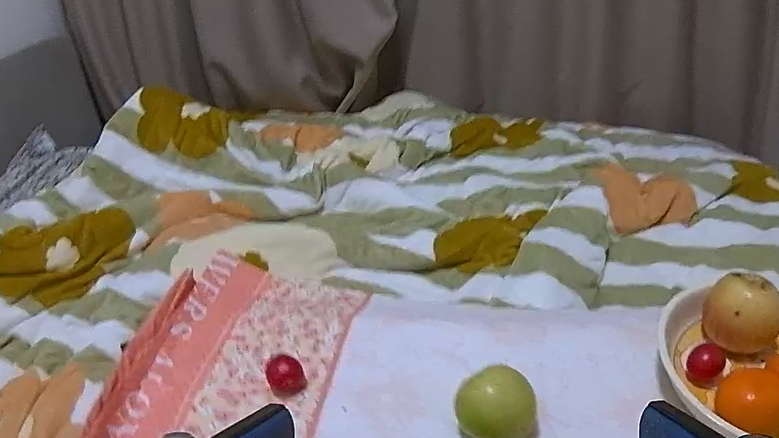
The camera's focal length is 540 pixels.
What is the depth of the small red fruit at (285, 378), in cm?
40.8
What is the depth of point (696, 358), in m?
0.394
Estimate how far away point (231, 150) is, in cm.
102.5
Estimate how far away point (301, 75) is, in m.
1.344
